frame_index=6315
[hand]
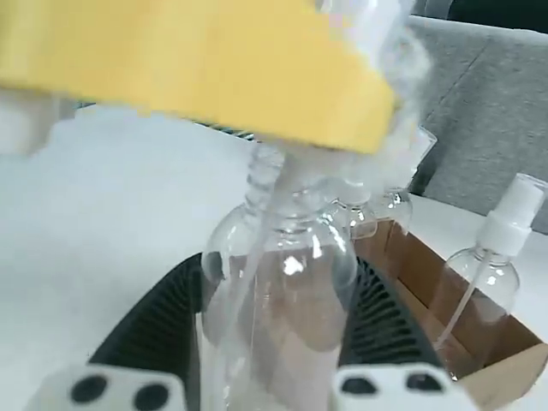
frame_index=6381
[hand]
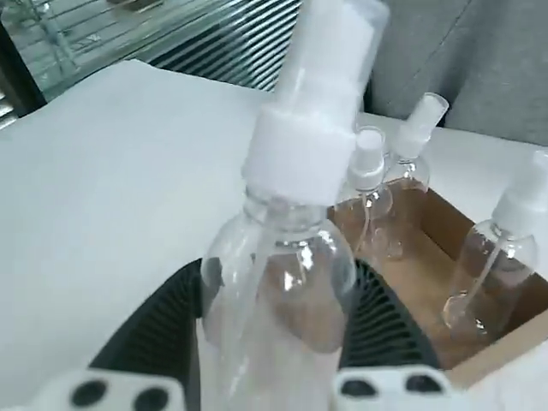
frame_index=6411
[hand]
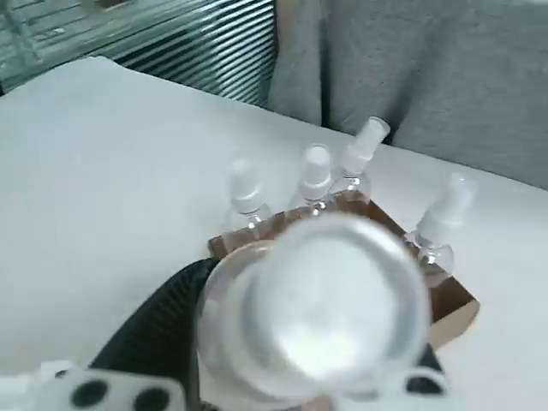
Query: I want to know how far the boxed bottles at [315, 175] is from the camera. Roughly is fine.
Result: about 11 in
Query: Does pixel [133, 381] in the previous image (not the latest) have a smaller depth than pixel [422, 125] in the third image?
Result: yep
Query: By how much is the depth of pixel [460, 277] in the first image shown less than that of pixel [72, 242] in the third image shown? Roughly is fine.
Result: 7 in
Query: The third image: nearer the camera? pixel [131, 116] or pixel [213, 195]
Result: pixel [213, 195]
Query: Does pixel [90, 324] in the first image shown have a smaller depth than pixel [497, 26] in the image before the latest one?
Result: yep
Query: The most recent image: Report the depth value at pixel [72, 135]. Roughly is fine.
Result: about 21 in
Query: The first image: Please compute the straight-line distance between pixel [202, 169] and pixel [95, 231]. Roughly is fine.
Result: about 8 in
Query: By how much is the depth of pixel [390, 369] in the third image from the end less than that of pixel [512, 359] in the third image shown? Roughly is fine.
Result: 9 in
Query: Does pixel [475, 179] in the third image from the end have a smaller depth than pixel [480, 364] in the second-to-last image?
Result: nope
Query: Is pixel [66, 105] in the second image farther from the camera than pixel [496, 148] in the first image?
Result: yep
